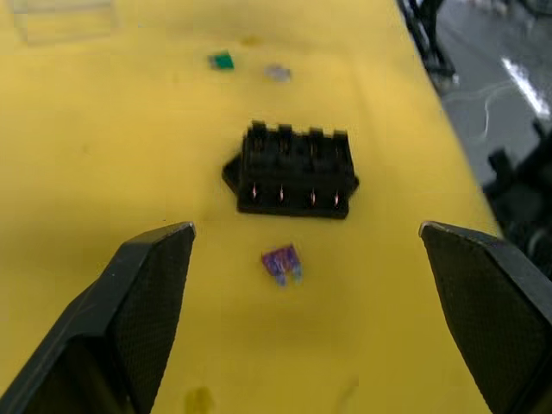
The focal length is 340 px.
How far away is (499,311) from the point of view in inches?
2.66

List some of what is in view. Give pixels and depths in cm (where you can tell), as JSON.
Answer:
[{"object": "grey fuse", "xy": [276, 72], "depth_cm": 28.0}, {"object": "box", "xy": [294, 172], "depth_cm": 19.0}, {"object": "green fuse", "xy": [221, 60], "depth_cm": 27.4}, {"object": "faint clear cover", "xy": [64, 22]}]

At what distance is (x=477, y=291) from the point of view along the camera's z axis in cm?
7.5

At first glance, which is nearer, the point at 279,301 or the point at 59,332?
the point at 59,332

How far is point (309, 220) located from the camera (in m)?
0.200

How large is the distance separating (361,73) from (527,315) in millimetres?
278

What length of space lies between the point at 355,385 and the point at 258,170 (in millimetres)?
115

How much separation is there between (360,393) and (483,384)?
0.079 meters

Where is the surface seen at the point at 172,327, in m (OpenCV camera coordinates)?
(-0.025, 0.030, 0.083)

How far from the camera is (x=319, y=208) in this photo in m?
0.192

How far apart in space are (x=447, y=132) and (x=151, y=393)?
0.281m

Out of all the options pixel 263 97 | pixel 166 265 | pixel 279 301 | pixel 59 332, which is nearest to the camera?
pixel 59 332

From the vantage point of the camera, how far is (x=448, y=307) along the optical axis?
0.087 meters

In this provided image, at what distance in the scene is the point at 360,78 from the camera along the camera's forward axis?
0.296 meters

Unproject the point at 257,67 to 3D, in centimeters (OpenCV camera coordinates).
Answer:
(-1.5, -11.3, 28.0)

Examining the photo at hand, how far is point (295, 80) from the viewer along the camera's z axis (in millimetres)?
278

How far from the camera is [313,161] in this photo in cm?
19.4

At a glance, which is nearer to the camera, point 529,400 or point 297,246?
point 529,400
